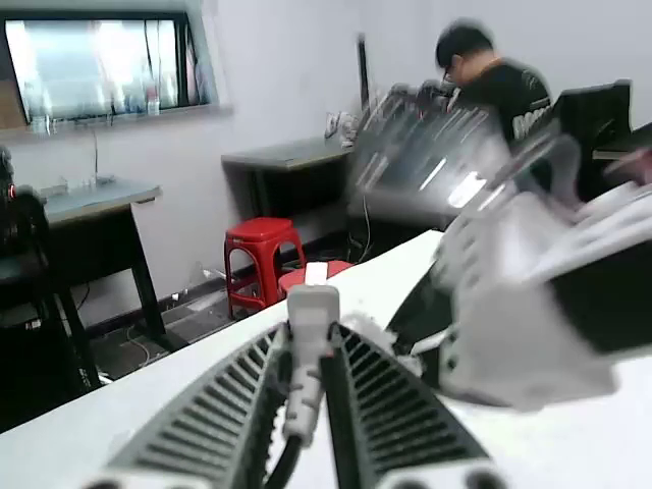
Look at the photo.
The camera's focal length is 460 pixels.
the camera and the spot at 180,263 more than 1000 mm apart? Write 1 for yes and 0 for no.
1
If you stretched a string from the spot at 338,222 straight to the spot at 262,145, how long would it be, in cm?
My estimate is 60.7 cm.
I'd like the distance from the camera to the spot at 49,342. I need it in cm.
131.9 cm, roughly.
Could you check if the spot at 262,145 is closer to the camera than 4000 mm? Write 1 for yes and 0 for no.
1
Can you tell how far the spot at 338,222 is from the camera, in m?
It's about 2.606 m away.
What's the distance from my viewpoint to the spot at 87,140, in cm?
Approximately 185.9 cm.
